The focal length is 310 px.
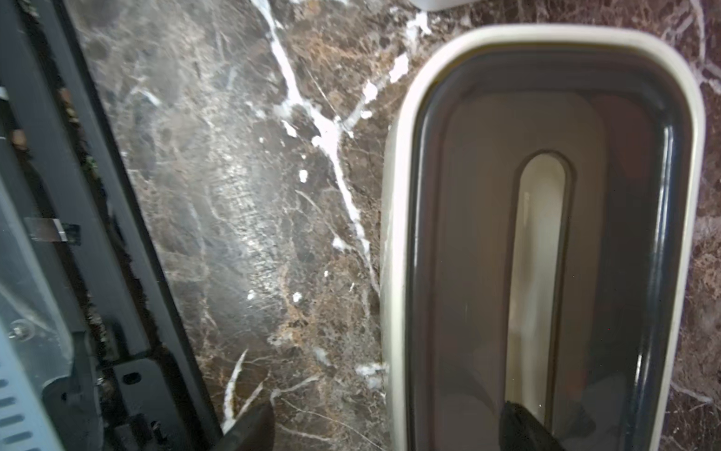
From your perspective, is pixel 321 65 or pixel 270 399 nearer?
pixel 321 65

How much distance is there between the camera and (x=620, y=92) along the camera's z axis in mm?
109

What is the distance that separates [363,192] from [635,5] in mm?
182

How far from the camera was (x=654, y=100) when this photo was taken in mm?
109

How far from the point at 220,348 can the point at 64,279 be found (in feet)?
0.300

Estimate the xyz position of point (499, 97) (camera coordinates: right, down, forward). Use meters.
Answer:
(0.051, -0.043, 0.111)

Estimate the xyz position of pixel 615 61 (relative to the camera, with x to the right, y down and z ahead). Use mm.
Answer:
(91, -55, 107)

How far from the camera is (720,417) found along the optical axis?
7.79 inches

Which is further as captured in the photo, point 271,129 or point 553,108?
point 271,129

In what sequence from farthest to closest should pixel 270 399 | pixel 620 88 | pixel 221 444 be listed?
1. pixel 270 399
2. pixel 620 88
3. pixel 221 444

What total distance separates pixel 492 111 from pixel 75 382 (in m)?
0.251

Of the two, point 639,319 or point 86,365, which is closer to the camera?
point 639,319

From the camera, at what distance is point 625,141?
0.366 feet

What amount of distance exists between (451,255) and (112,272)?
19.2 cm

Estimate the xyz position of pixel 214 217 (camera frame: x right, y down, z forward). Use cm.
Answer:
(-8.3, -0.4, 18.7)

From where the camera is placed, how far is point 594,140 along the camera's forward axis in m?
0.112

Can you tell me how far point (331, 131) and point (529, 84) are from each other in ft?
0.339

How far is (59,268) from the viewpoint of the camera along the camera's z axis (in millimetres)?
188

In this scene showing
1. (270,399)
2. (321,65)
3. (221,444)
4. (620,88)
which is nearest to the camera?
(221,444)

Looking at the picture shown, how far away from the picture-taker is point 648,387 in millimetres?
119

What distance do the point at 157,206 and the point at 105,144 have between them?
4.0 centimetres

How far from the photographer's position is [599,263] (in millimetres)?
118

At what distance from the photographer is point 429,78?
0.109 m
